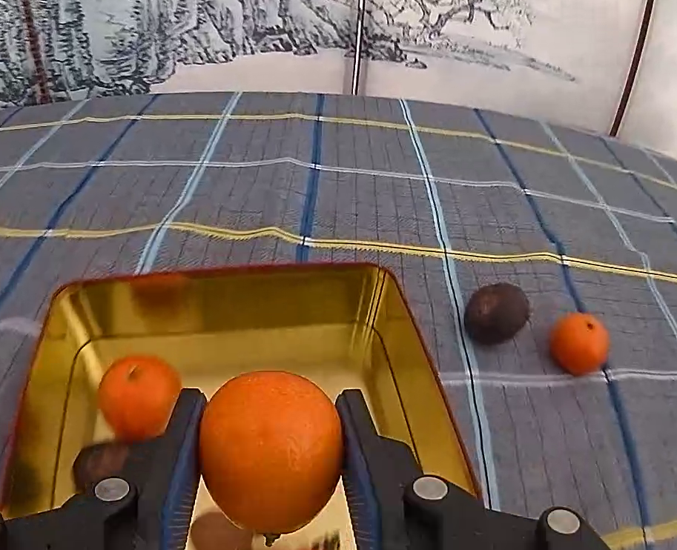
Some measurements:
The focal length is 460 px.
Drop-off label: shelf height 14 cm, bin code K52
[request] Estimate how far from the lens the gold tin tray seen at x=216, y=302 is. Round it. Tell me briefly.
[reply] Approximately 0.23 metres.
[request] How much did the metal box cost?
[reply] I can't tell what the box cost from a photo.
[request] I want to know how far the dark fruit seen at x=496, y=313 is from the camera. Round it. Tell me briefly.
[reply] That's 0.26 metres.
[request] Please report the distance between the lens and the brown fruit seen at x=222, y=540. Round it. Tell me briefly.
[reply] Close to 0.15 metres.
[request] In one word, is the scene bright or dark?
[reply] Bright
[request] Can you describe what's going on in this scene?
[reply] A gripper is holding an orange fruit above a gold-coloured metal box that already has some fruit in it. A dark fruit and a small orange one sit on the plaid cloth to the right. Behind the cloth are pale panels with a landscape painting on them.
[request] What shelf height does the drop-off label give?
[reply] 14 cm
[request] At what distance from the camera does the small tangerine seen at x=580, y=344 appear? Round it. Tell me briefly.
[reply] 0.25 metres or so.
